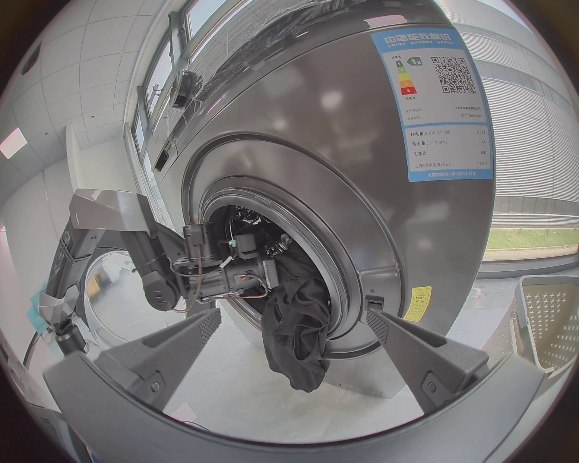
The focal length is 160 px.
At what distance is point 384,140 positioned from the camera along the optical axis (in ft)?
0.285

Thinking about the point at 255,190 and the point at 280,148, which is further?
the point at 255,190

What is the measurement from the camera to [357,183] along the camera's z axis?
0.367 feet

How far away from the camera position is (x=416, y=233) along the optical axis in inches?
4.00

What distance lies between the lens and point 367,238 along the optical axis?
131 millimetres

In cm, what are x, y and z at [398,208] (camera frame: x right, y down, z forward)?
(8.1, -1.7, 10.2)

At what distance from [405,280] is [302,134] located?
0.158 meters

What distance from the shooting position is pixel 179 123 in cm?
17.6

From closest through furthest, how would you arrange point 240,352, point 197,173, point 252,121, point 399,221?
point 399,221, point 252,121, point 197,173, point 240,352

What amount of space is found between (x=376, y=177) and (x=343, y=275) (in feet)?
0.362

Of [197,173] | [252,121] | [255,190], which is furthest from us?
[197,173]

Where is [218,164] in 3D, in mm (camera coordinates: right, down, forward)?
(-97, -90, 191)

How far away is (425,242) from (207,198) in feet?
0.974

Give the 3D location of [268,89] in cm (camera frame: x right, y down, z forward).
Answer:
(-1.8, -12.2, 10.6)

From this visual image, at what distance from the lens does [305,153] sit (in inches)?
4.86

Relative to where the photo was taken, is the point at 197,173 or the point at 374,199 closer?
the point at 374,199

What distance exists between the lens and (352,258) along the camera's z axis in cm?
15.3

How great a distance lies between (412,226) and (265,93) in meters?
0.164

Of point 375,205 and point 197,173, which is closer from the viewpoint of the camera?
point 375,205

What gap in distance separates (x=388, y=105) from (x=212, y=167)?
0.217 meters

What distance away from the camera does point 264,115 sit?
122 mm

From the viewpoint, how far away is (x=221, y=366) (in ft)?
1.652

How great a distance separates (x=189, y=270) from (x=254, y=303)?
0.705 ft
